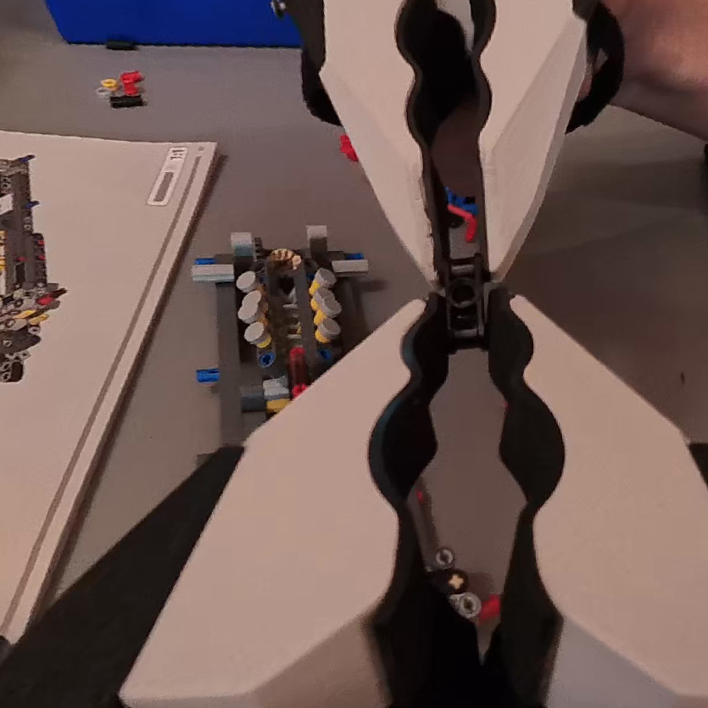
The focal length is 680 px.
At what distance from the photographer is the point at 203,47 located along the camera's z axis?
46.4 centimetres

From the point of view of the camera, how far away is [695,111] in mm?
306

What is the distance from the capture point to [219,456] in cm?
10.0

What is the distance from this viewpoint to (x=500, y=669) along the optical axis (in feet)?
0.643

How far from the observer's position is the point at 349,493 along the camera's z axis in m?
0.088

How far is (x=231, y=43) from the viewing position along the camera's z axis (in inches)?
18.18

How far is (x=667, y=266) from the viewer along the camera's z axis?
31.8 centimetres
